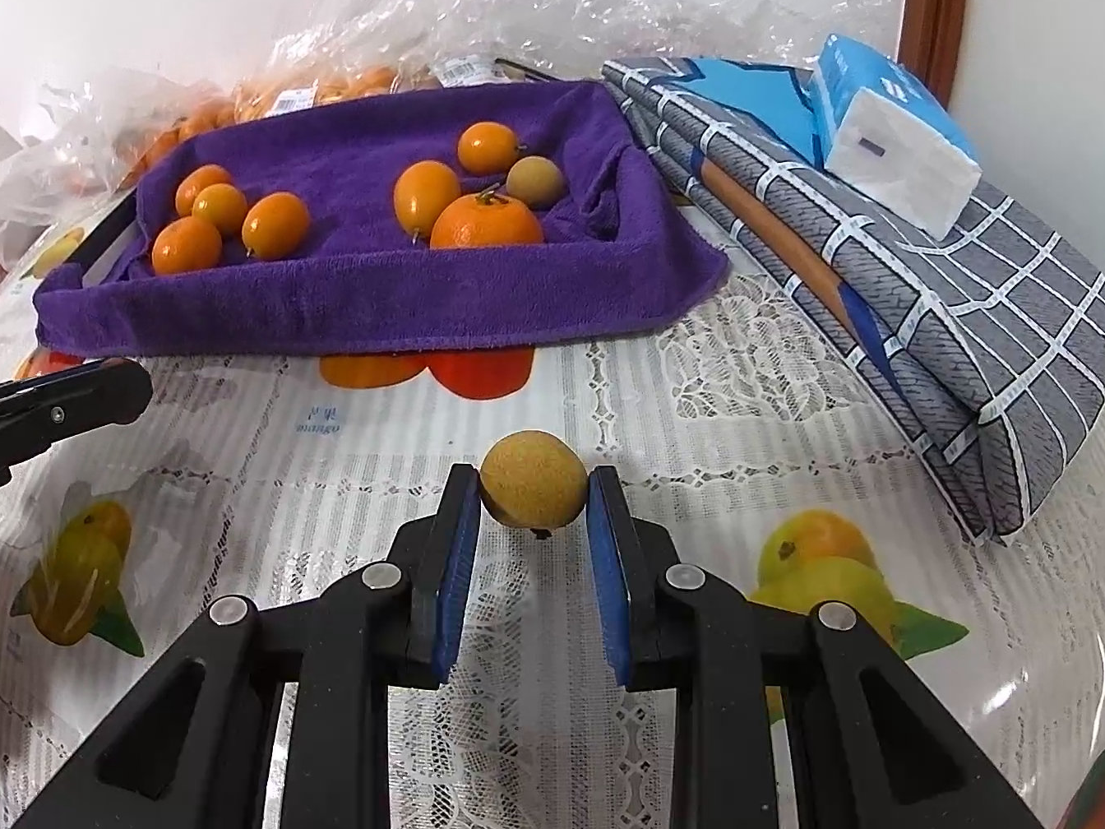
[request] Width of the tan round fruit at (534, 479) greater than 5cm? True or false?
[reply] False.
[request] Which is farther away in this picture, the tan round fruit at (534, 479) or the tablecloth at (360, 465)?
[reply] Looks like the tablecloth.
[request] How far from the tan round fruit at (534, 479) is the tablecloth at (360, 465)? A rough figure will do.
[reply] Somewhere around 3in.
